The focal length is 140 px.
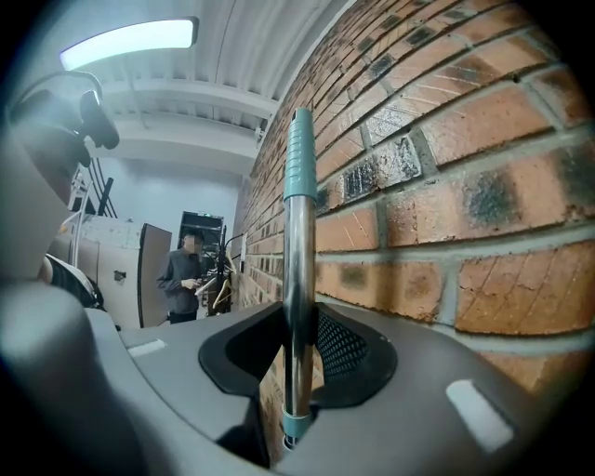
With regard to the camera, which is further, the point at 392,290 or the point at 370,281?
the point at 370,281

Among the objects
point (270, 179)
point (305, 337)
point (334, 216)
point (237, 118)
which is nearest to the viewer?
point (305, 337)

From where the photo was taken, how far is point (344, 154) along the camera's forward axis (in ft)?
0.608

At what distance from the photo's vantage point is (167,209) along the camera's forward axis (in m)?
2.933

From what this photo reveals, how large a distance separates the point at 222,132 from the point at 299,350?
190.2 centimetres

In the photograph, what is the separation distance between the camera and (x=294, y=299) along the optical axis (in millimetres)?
96

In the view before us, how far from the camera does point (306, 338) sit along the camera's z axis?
92mm

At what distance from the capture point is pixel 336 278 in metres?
0.176

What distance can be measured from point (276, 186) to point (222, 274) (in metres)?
1.000

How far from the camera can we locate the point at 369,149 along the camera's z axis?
5.73 inches

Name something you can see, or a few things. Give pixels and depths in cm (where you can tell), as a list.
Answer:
- person [181,284]
- pole [298,232]: 10.1 cm

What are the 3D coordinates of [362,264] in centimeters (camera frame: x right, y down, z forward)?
(7.1, 3.2, 14.4)

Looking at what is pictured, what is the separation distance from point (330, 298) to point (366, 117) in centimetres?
25.5

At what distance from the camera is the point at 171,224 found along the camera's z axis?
2959 mm

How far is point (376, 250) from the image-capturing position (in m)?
0.131

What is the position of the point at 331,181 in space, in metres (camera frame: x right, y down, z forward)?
(0.053, -0.084, 0.208)

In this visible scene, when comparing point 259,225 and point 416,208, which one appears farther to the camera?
point 259,225

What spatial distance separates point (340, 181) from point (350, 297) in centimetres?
15.4
